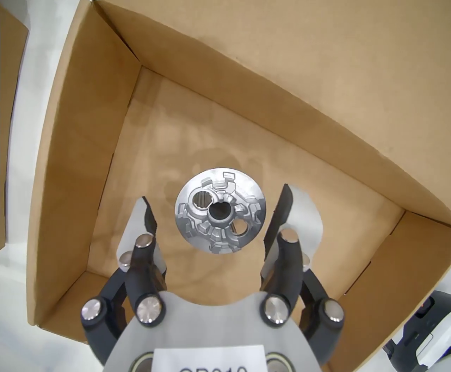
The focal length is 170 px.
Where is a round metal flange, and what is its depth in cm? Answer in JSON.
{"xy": [237, 205], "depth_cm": 12.0}
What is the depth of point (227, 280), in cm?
20.0
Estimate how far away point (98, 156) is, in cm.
14.3
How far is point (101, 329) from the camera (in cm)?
6.1
